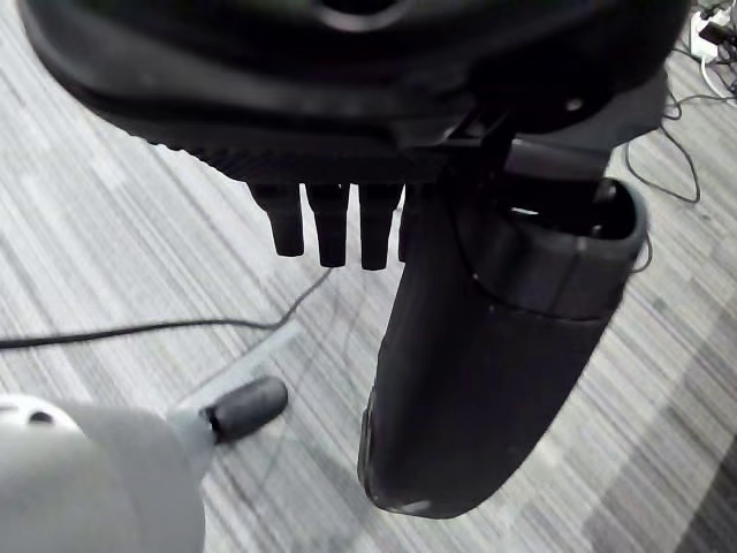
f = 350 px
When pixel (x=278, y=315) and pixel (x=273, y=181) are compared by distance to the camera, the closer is pixel (x=273, y=181).
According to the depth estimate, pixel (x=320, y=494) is 22.0 in from the camera.
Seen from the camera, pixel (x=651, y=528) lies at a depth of 24.3 in.
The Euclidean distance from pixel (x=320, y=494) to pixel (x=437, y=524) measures 7.7 in.
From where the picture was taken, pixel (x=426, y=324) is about 2.5 in away.
